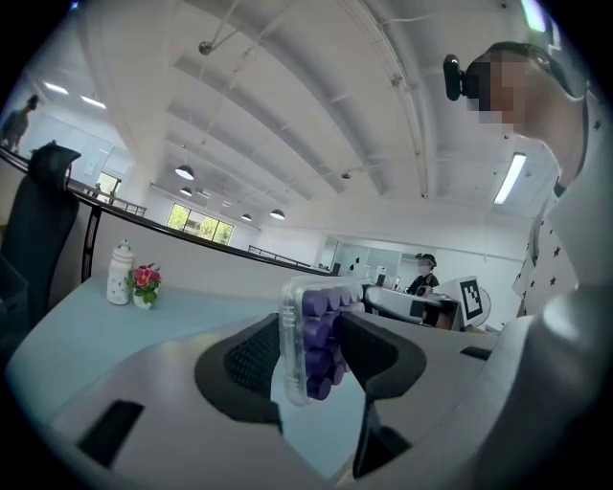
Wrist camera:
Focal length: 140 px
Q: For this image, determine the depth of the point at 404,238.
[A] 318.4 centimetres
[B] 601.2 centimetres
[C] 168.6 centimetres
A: [A] 318.4 centimetres
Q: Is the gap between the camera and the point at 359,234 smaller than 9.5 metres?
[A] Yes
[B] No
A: [A] Yes
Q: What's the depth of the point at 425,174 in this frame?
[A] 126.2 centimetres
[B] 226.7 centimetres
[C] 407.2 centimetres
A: [B] 226.7 centimetres
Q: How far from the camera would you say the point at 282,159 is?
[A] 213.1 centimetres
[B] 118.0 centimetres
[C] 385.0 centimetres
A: [C] 385.0 centimetres
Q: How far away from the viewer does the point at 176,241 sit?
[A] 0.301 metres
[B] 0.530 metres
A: [B] 0.530 metres
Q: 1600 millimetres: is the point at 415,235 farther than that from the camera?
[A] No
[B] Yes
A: [B] Yes
